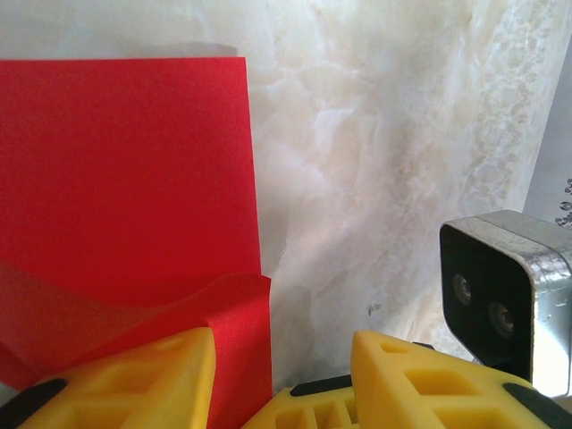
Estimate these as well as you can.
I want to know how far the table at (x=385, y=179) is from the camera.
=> 153 mm.
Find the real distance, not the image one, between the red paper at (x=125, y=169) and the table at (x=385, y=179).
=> 115 mm.
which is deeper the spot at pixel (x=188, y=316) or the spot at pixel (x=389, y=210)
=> The spot at pixel (x=389, y=210).
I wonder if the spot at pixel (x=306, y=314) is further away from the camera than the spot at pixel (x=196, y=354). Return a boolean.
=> True
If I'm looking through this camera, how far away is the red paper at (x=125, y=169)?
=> 67 mm.
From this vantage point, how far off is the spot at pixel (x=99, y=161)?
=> 63 mm.
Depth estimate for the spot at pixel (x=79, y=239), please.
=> 64 mm.
